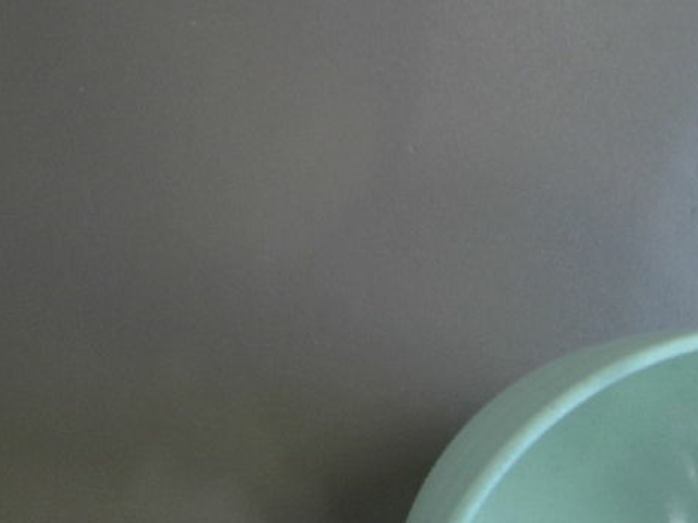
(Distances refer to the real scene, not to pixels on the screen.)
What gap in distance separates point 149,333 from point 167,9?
83 mm

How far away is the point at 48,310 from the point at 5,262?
15 millimetres

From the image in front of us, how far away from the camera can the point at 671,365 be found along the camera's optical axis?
176mm

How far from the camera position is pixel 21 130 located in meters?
0.169

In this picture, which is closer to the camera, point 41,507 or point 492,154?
point 41,507

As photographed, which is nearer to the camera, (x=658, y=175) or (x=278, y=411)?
(x=278, y=411)

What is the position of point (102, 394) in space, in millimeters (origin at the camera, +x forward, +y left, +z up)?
(171, 61, -33)

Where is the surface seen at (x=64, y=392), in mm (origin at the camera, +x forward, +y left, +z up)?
(169, 69, -32)

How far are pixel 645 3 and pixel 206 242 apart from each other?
0.481 feet

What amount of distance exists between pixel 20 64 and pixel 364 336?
0.111 meters

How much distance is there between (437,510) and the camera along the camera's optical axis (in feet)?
0.537

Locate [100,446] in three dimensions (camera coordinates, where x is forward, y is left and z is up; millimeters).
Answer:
(170, 61, -45)

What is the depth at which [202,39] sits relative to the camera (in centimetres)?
17.9

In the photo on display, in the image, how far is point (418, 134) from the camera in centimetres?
19.0

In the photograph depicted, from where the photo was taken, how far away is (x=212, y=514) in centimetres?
17.5

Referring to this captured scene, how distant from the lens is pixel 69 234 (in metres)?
0.171

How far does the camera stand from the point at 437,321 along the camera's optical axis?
0.621 ft

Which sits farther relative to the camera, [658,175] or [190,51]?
[658,175]

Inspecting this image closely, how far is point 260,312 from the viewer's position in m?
0.179

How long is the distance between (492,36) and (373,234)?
0.067 m

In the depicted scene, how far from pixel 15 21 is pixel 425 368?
0.137 m
